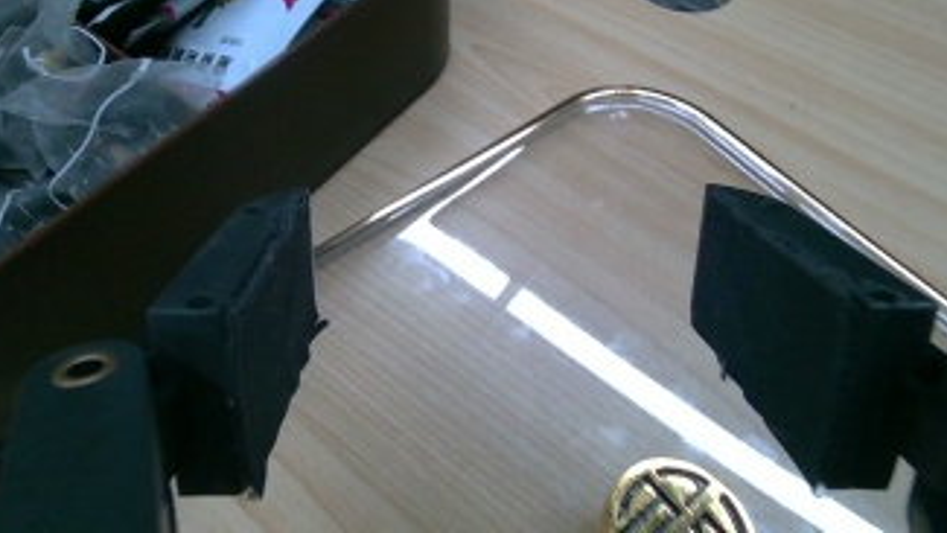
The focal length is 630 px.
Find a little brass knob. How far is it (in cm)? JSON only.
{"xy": [677, 493], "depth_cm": 14.3}
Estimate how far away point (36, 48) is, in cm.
18.8
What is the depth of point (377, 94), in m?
0.227
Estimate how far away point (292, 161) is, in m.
0.205
